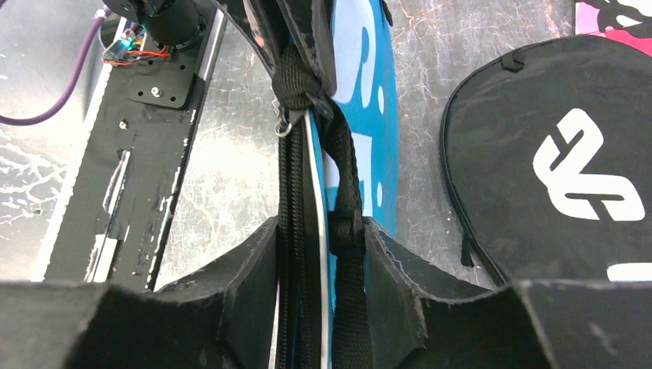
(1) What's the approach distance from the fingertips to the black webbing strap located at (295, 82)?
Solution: 24 mm
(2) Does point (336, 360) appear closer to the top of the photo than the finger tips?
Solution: no
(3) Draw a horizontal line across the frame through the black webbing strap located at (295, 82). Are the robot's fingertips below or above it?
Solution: below
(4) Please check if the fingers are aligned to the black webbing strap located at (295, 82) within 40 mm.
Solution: no
